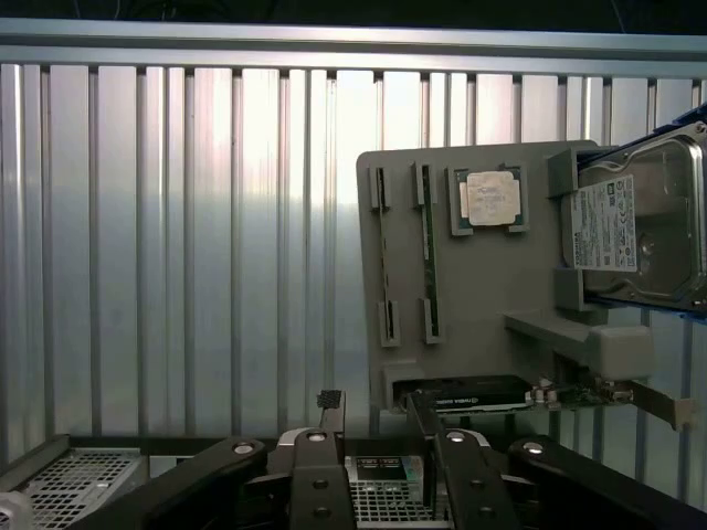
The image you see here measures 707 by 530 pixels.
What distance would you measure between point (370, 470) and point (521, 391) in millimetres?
130

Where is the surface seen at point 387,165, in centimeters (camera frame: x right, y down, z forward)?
(2.9, -8.8, 36.2)

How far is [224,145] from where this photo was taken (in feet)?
1.206

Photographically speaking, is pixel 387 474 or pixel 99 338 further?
pixel 99 338

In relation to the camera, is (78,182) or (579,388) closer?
(579,388)

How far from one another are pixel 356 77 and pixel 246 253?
0.577 feet

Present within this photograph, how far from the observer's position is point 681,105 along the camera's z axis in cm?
37.7

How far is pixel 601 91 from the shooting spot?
14.73 inches

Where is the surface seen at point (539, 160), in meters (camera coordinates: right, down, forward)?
(0.159, -0.093, 0.366)

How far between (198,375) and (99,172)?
7.53 inches

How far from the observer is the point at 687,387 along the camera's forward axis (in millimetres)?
387

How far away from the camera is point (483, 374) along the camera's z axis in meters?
0.365

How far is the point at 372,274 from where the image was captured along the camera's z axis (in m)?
0.363

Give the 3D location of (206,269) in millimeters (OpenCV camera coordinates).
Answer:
(-124, -1, 368)

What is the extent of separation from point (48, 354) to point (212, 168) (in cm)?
21.1

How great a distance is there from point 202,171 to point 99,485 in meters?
0.251

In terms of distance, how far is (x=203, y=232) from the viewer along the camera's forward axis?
1.205 ft

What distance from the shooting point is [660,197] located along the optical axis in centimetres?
24.8

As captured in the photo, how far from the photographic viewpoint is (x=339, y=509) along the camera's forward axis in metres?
0.075

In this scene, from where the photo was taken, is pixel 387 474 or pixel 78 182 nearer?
pixel 387 474

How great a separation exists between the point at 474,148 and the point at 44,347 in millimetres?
399
